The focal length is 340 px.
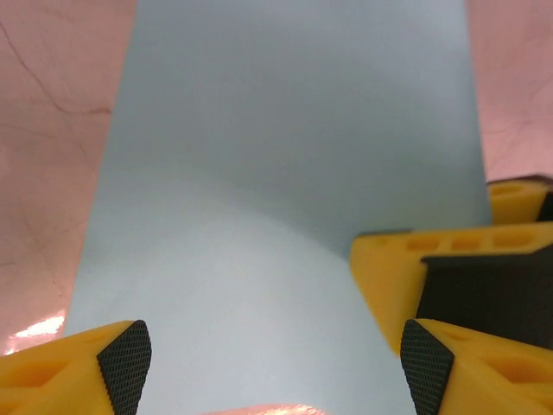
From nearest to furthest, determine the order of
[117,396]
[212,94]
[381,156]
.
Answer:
[117,396] → [212,94] → [381,156]

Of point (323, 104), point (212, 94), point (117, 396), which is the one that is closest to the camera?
point (117, 396)

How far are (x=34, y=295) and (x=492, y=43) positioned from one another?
10.61 inches

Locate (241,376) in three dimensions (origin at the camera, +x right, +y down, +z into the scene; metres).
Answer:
(-0.014, 0.078, 0.157)

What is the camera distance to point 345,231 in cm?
17.0

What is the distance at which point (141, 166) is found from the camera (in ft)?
0.388

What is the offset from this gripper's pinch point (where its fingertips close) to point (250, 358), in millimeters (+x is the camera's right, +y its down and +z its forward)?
(-11, 34, 64)

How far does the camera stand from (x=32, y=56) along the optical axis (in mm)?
97

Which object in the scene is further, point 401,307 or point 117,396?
point 401,307

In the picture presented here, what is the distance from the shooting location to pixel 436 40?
182 mm

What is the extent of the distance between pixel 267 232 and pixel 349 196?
47 mm

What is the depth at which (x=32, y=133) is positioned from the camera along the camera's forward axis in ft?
0.330

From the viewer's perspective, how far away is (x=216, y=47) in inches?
4.87

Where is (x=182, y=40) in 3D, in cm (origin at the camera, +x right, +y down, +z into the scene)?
(-3.1, -5.9, 11.7)

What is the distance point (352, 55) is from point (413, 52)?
0.043 m

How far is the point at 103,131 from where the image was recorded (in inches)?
4.34

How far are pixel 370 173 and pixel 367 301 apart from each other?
7.4cm

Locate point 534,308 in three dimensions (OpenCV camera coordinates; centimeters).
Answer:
(6.3, 2.4, 8.0)

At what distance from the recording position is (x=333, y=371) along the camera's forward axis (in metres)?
0.187

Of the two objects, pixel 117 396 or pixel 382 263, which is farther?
pixel 382 263

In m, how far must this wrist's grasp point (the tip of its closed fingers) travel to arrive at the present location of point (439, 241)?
0.059

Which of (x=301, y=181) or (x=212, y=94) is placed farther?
(x=301, y=181)

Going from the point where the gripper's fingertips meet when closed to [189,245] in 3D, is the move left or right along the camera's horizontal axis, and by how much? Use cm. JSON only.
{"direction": "left", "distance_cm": 3.3}

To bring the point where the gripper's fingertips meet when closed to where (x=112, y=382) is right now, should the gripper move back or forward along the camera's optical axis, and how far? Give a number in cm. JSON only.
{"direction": "back", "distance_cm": 1.9}

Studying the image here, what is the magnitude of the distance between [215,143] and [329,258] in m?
0.080

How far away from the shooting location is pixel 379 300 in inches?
4.39

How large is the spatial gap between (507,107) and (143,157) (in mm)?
242
